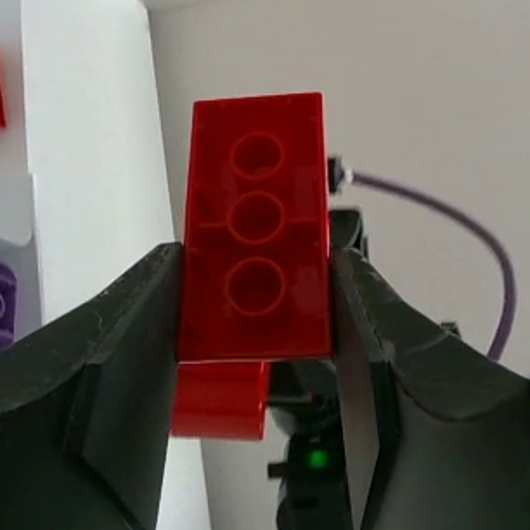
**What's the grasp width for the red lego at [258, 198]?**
3.1 cm

